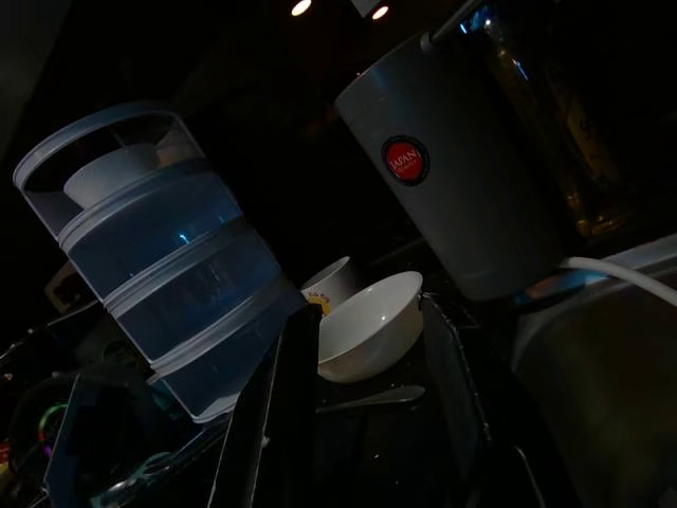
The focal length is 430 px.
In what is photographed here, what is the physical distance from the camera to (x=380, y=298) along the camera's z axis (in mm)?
508

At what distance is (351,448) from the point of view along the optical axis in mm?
331

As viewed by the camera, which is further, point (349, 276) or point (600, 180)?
point (349, 276)

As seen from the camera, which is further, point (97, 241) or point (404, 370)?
point (97, 241)

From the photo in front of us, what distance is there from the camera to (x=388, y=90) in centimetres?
37.2

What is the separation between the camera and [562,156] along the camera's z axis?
0.391 metres

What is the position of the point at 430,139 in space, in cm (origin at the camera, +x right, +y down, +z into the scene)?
(8.0, -9.4, 37.3)

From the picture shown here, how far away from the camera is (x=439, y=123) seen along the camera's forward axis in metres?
0.369

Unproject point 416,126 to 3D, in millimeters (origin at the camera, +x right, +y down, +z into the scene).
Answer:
(68, -105, 374)

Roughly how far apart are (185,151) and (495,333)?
1.573 feet

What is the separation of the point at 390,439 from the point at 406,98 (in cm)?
27.8

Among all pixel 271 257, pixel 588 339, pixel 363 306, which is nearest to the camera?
pixel 588 339

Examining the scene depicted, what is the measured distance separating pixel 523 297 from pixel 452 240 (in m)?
0.093

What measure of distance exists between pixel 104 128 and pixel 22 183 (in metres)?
0.131

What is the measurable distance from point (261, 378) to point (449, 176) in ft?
1.087

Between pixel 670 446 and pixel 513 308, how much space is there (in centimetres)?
16.1

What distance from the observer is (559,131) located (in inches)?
15.11

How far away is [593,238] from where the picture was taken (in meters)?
0.409

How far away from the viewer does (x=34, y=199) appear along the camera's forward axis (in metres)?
0.566

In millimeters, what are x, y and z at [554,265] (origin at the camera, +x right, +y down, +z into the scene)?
(203, 18, 399)

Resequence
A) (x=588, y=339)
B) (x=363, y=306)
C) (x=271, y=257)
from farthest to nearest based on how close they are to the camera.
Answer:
(x=271, y=257) > (x=363, y=306) > (x=588, y=339)

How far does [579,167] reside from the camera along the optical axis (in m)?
0.390

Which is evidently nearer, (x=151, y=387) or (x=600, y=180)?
(x=600, y=180)
